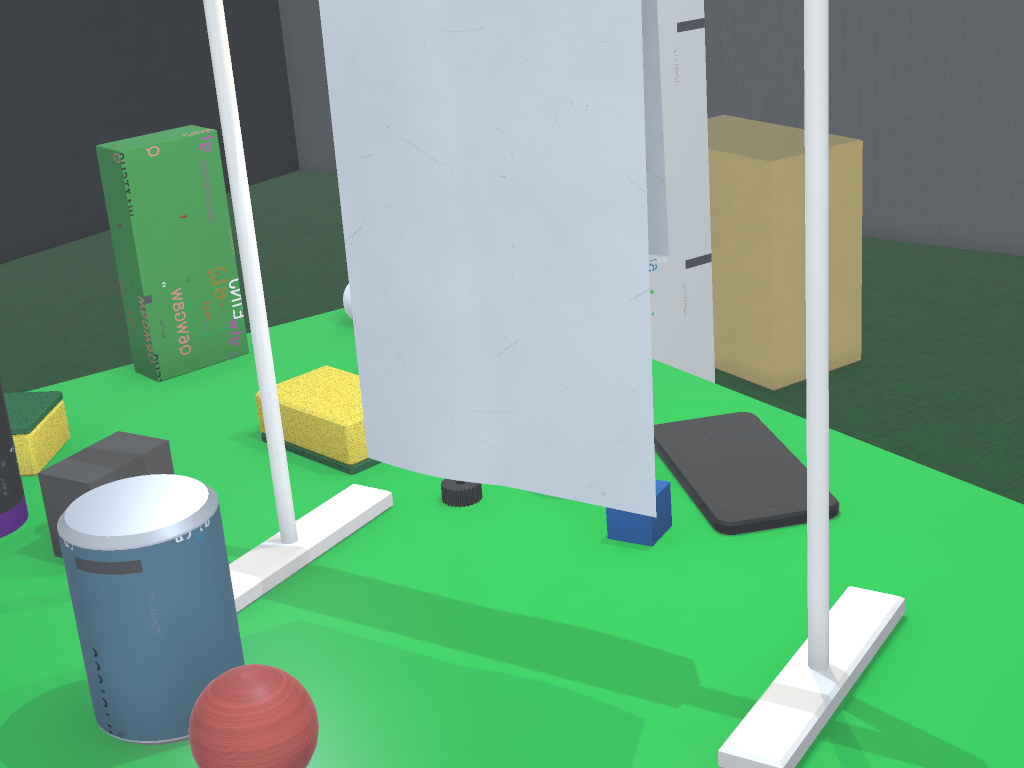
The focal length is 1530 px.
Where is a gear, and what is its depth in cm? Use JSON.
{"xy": [460, 493], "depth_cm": 93.5}
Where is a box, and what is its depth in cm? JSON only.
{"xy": [173, 250], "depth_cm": 116.9}
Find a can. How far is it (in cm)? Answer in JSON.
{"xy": [150, 601], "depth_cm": 68.9}
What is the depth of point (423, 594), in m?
0.837
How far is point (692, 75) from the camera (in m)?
2.393
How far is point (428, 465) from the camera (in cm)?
78.4
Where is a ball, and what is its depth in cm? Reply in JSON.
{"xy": [253, 721], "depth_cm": 64.8}
